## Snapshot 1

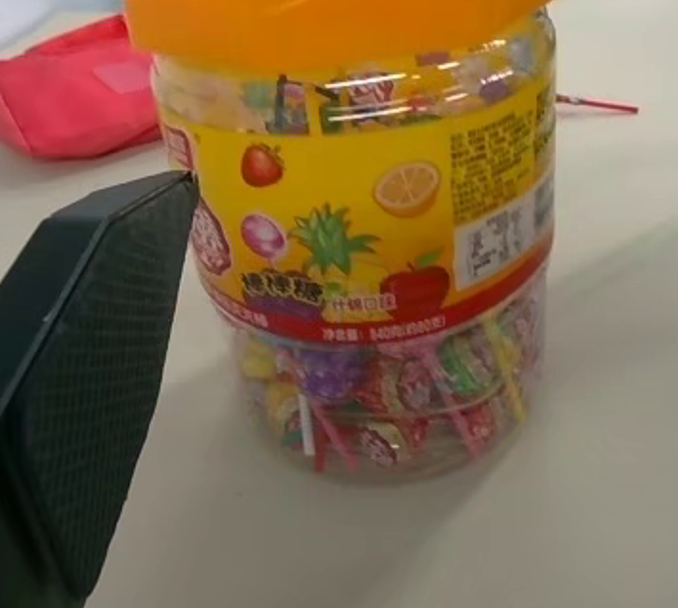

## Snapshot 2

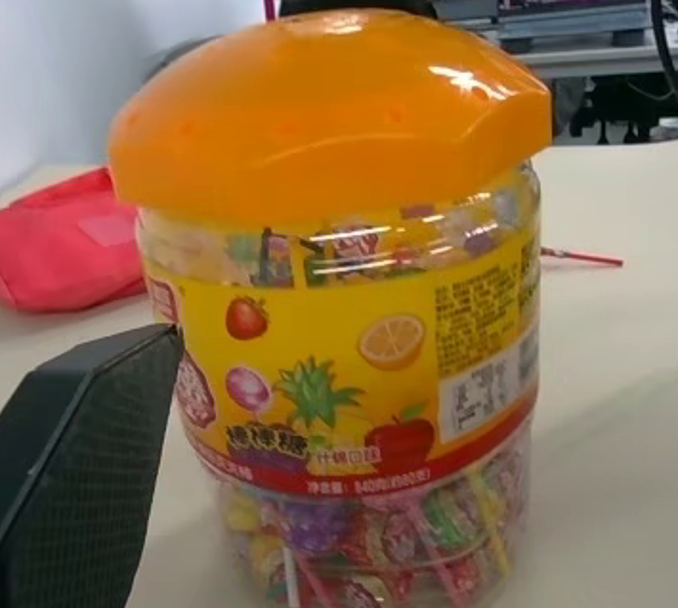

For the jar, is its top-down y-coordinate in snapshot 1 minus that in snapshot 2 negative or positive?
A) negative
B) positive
A
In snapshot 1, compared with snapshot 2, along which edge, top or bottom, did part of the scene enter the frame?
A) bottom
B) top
A
